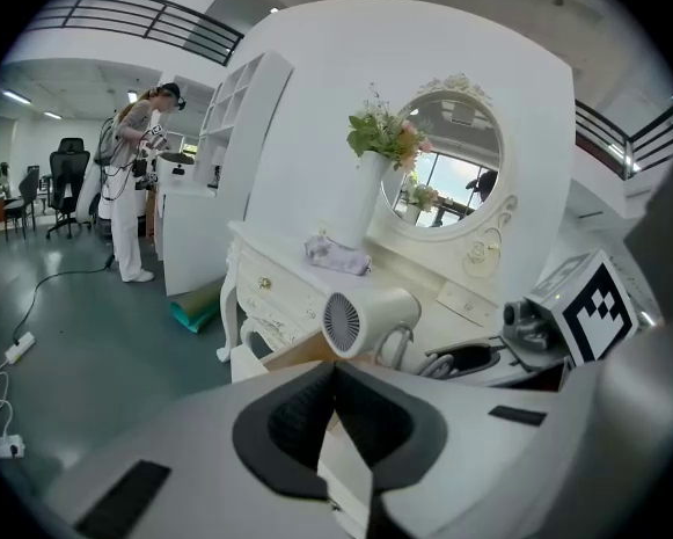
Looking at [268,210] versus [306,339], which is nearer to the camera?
[306,339]

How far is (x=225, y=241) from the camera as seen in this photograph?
1.176 m

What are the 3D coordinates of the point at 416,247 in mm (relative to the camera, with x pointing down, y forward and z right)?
(-80, 596, 288)

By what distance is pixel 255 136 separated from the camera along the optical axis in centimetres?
96.9

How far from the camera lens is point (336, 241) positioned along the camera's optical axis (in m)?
0.421

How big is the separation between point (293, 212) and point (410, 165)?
0.721 metres

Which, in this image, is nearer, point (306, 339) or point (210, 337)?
point (306, 339)

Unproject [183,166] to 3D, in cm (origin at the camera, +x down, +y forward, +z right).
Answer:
(-126.8, 152.6, -186.1)

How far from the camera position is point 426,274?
0.552m

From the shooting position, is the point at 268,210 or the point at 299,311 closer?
the point at 299,311

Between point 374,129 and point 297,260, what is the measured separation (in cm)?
34.2

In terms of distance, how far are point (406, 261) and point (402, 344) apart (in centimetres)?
50.5

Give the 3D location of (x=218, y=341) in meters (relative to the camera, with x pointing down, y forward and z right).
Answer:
(0.417, 0.853, -0.683)

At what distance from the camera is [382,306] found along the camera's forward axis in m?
0.160

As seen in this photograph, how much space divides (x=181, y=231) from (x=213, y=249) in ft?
0.899

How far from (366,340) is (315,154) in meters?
0.959

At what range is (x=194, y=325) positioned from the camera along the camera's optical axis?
844 mm

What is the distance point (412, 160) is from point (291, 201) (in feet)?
2.468

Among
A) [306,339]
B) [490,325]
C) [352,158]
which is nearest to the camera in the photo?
[306,339]

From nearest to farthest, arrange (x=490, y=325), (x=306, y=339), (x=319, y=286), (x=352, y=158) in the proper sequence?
(x=306, y=339), (x=319, y=286), (x=490, y=325), (x=352, y=158)

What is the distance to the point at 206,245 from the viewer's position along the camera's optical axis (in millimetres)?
1078

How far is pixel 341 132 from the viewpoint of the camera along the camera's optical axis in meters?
0.723

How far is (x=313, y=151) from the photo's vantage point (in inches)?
32.57
